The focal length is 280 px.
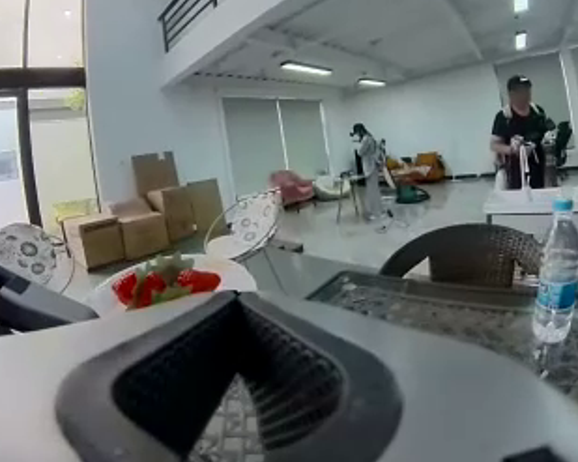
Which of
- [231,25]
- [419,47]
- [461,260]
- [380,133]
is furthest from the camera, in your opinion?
[380,133]

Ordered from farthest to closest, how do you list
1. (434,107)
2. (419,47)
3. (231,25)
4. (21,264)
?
(434,107) → (419,47) → (231,25) → (21,264)

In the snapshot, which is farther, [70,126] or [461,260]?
[70,126]

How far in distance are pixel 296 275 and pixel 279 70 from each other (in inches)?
153.60

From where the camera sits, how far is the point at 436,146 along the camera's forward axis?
5.850m

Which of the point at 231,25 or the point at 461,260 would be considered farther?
the point at 231,25

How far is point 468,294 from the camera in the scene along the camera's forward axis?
1.862 feet

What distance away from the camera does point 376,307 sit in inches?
24.02

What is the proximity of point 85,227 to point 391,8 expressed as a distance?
4174 millimetres

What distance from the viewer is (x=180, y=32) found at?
312.7 centimetres

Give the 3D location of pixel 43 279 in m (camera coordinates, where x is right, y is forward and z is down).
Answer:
(-1.262, 1.209, 0.339)

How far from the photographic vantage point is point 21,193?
2.754 metres

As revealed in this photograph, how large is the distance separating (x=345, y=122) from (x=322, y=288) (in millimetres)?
6887

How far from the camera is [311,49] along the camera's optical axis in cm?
359.2

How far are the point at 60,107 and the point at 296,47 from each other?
3456 mm

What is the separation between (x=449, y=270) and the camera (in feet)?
2.948

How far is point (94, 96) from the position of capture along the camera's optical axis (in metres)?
3.004

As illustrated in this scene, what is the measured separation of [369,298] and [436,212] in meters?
3.964

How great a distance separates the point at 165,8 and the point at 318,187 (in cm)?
454.5

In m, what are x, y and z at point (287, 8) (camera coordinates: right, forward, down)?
(0.046, 1.979, -1.919)

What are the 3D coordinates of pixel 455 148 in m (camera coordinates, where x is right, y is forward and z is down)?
(3.633, 5.617, -1.577)

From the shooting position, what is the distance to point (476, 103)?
5.075 m

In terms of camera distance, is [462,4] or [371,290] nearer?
[371,290]
